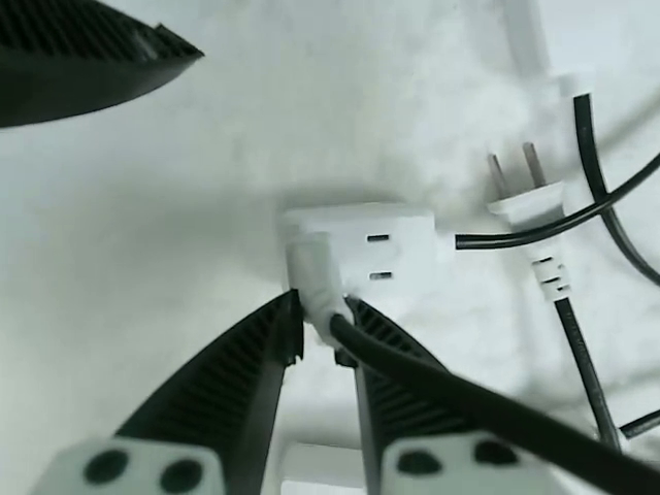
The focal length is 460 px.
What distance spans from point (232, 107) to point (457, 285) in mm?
96

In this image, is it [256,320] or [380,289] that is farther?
[380,289]

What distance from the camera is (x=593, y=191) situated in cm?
15.4

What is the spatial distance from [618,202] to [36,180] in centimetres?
19.4

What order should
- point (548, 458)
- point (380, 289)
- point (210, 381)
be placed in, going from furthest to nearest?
1. point (380, 289)
2. point (210, 381)
3. point (548, 458)

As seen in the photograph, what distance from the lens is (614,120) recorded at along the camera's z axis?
0.159m

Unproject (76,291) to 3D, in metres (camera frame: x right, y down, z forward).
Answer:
(-0.086, 0.014, 0.154)

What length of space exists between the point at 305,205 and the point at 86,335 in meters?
0.086

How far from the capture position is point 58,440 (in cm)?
16.2

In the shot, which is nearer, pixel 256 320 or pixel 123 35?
pixel 123 35

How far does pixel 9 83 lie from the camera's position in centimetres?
6.9

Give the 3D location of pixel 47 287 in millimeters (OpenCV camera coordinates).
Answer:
(-95, 13, 153)

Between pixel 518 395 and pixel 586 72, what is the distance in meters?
0.113

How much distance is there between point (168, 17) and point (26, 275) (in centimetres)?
9.4

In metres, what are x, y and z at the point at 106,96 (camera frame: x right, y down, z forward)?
(-0.043, -0.028, 0.086)

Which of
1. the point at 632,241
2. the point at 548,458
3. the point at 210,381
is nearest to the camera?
the point at 548,458

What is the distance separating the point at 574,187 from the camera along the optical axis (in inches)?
6.35

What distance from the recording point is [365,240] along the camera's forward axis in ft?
0.461

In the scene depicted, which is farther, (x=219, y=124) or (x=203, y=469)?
(x=219, y=124)

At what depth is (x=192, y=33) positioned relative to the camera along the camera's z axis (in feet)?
0.470

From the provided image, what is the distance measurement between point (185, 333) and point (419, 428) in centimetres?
10.1

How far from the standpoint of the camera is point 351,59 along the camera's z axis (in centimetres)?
14.8

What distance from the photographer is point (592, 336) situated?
0.172 m
